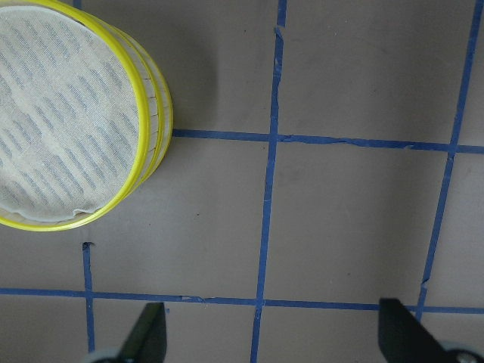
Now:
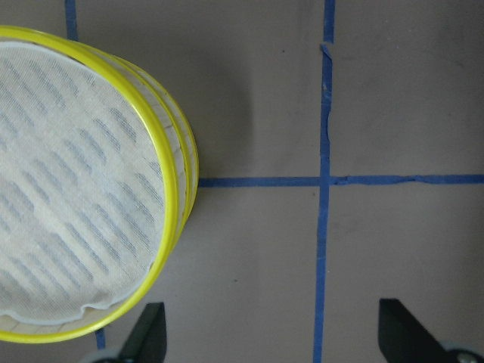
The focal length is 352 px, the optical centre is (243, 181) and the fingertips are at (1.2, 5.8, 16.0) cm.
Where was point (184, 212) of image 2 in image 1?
[156, 148]
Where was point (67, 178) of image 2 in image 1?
[68, 113]
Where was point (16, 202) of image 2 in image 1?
[28, 129]
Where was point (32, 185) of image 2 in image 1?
[41, 117]
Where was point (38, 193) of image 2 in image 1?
[46, 123]
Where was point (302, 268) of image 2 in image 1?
[252, 208]
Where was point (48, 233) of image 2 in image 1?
[51, 154]
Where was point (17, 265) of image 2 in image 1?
[26, 178]
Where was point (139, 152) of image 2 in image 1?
[123, 96]
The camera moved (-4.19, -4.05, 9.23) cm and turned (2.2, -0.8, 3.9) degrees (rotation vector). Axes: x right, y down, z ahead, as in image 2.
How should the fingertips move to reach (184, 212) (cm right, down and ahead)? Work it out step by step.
Match in image 1: (156, 148)
Lens distortion: small
Corrected for the turn = (156, 148) rotated by (-2.2, 0.8, -3.9) degrees = (160, 167)
Shift in y = 167 - 212 = -45 px
Pixels from centre = 167 - 181 = -14 px
Depth = (focal length × move down - pixels from centre × move ahead) / shift = (352 × (-4.05) - (-14) × 9.23) / (-45) = (-1425.6 - (-129.22)) / (-45) = -1296.38 / (-45) = 28.8 cm
Right of the camera = (x - centre x) × depth / focal length = (184 - 243) × 28.8 / 352 = -4.8 cm
Down from the camera = (y - centre y) × depth / focal length = (212 - 181) × 28.8 / 352 = 2.5 cm
From the fingertips = (right, down, depth) - fingertips = (-4.8, 2.5, 28.8) - (1.2, 5.8, 16.0) = (-6.0, -3.3, 12.8) cm
Would closing now pinch that exact spot? no
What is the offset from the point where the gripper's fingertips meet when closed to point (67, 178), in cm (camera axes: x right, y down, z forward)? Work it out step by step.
Match in image 1: (68, 113)
Lens distortion: small
Corrected for the turn = (68, 113) rotated by (-2.2, 0.8, -3.9) degrees = (71, 139)
Shift in y = 139 - 178 = -39 px
Pixels from centre = 139 - 181 = -42 px
Depth = (focal length × move down - pixels from centre × move ahead) / shift = (352 × (-4.05) - (-42) × 9.23) / (-39) = (-1425.6 - (-387.66)) / (-39) = -1037.94 / (-39) = 26.6 cm
Right of the camera = (x - centre x) × depth / focal length = (67 - 243) × 26.6 / 352 = -13.3 cm
Down from the camera = (y - centre y) × depth / focal length = (178 - 181) × 26.6 / 352 = -0.2 cm
From the fingertips = (right, down, depth) - fingertips = (-13.3, -0.2, 26.6) - (1.2, 5.8, 16.0) = (-14.5, -6.0, 10.6) cm
Would closing now pinch that exact spot? no
